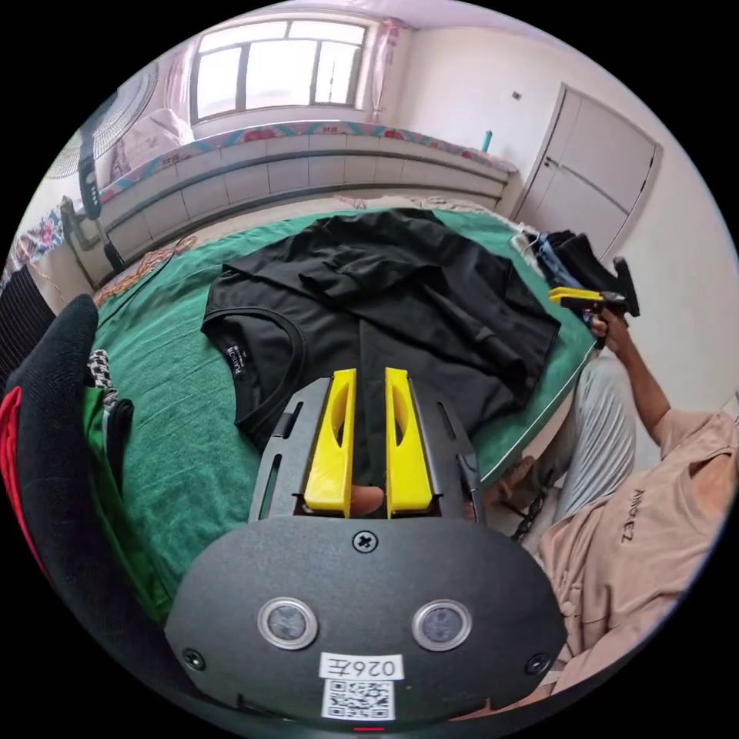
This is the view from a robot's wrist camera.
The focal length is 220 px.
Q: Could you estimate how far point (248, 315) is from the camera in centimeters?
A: 38.7 cm
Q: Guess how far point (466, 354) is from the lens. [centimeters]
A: 41.4 cm
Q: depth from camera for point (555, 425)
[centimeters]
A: 37.9 cm
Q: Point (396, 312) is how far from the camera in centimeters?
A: 43.9 cm
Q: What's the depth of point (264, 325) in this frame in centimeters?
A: 37.2 cm
